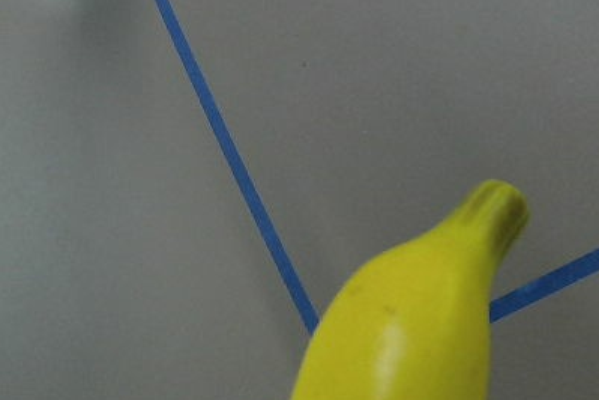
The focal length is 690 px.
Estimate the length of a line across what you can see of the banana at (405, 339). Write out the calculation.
Real size ~ 3.5 cm
Edges: (319, 322), (489, 356)
Size in the image = sqrt((489 - 319)**2 + (356 - 322)**2) = 173 px
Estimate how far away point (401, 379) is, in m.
0.13
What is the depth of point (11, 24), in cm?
56.8
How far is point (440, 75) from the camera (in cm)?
40.8
